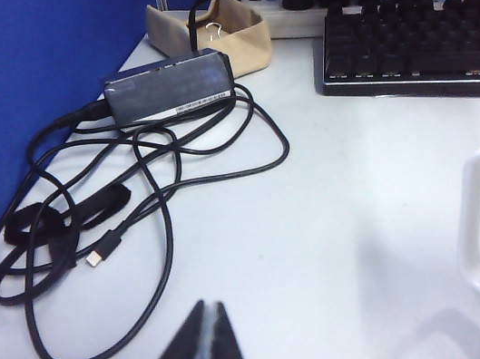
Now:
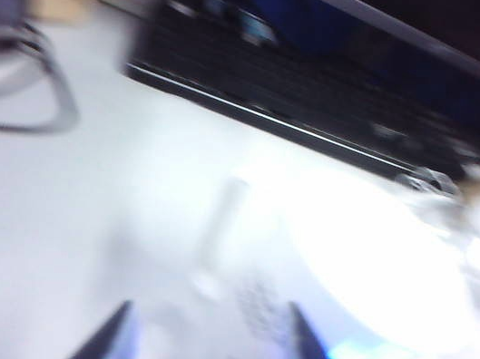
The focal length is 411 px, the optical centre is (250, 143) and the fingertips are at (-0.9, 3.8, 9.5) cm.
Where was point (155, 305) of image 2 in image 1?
[438, 314]
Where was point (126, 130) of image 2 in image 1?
[341, 145]
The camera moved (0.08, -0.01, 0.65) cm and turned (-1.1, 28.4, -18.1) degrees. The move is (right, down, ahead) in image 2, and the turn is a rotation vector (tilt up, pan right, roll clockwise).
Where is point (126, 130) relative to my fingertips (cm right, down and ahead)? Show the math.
In image 1: (341, 145)
Lens distortion: small
Corrected for the turn = (341, 145) rotated by (1.1, -28.4, 18.1) degrees = (132, 133)
Shift in x = 132 - 126 = 6 px, too small to triangulate
Estimated depth ≈ 33.6 cm
Right of the camera = (x - centre x) × depth / focal length = (126 - 250) × 33.6 / 411 = -10.1 cm
Down from the camera = (y - centre y) × depth / focal length = (130 - 143) × 33.6 / 411 = -1.1 cm
Offset = (right, down, depth) - fingertips = (-10.1, -1.1, 33.6) - (-0.9, 3.8, 9.5) = (-9.2, -4.9, 24.1) cm
Between the fingers? no
